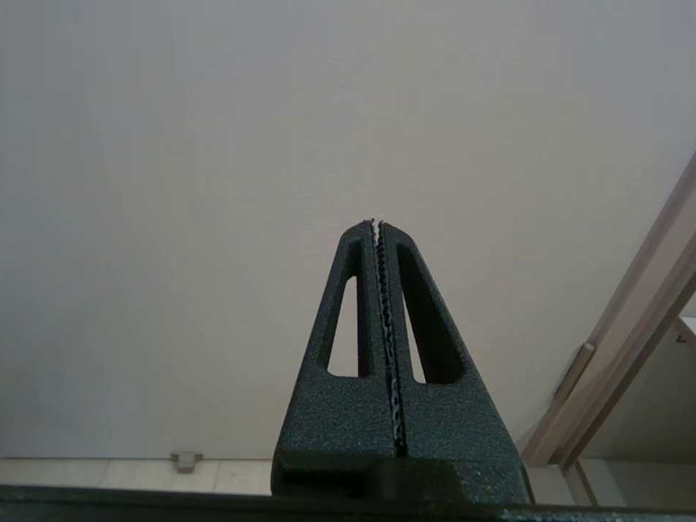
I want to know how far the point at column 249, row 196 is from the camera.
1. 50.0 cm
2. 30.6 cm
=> 1.
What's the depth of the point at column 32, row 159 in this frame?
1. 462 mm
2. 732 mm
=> 1.
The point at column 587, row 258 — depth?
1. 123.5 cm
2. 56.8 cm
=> 2.
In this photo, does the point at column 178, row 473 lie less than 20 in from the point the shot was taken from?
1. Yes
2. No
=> 2.
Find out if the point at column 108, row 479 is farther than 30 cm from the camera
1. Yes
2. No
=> 1.
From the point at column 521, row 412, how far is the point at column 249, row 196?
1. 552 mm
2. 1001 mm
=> 1.
